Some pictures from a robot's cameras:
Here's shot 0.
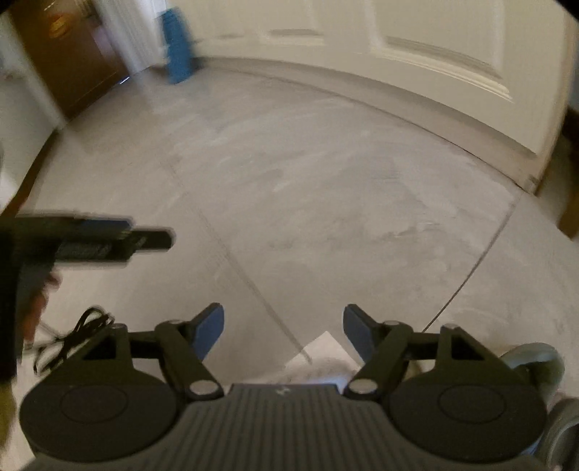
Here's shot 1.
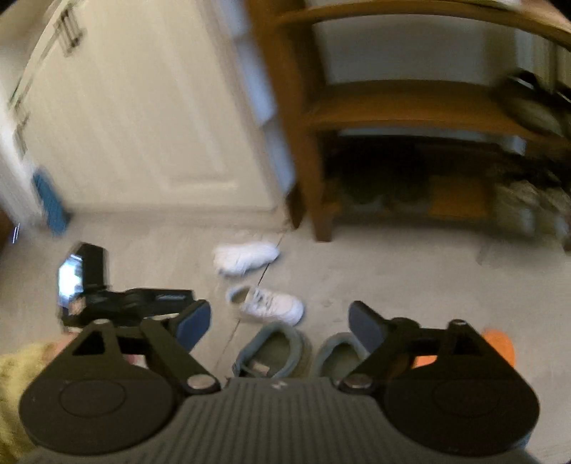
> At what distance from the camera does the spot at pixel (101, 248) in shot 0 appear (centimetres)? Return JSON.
{"estimate_cm": 12.0}
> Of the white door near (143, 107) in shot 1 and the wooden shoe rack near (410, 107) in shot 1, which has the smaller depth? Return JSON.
{"estimate": "wooden shoe rack"}
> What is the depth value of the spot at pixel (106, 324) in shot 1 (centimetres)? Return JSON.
{"estimate_cm": 7.6}
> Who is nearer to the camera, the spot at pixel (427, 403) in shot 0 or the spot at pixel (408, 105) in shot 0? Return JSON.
{"estimate": "spot at pixel (427, 403) in shot 0"}
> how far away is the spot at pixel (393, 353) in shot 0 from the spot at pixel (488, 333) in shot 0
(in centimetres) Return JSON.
{"estimate_cm": 25.7}
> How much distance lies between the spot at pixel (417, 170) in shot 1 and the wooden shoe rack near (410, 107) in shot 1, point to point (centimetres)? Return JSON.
{"estimate_cm": 13.9}
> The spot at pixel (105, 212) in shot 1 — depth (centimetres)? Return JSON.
{"estimate_cm": 99.4}
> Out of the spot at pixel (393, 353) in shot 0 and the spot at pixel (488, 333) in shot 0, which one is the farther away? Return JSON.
{"estimate": "spot at pixel (488, 333) in shot 0"}
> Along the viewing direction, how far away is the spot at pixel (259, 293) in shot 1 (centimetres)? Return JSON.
{"estimate_cm": 45.9}
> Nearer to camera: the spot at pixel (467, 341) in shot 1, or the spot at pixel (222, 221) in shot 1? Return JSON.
{"estimate": "spot at pixel (467, 341) in shot 1"}
